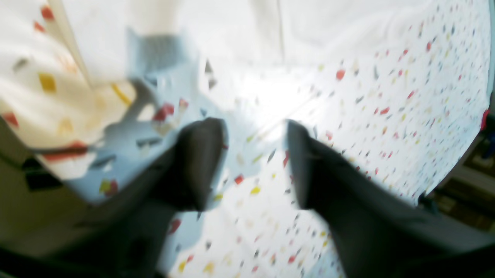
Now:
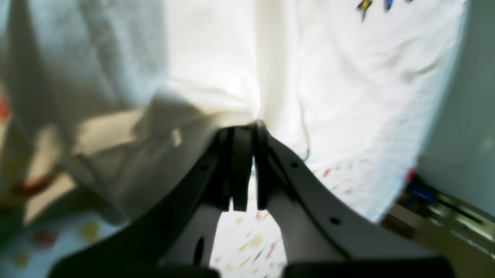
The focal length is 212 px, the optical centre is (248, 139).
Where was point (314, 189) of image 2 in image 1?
on the gripper
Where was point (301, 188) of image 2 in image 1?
on the gripper
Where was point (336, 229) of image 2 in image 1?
on the gripper
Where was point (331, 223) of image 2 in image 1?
on the gripper
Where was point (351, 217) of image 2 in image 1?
on the gripper
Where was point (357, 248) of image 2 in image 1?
on the gripper
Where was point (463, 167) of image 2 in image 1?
out of view
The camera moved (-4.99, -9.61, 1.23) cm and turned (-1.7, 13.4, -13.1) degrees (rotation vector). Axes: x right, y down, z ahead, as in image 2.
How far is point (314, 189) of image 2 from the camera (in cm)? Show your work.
In image 1: it moves with the camera, so can't triangulate
Depth: about 7.1 cm
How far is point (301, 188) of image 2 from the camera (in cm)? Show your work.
In image 1: it moves with the camera, so can't triangulate
Depth: about 7.1 cm
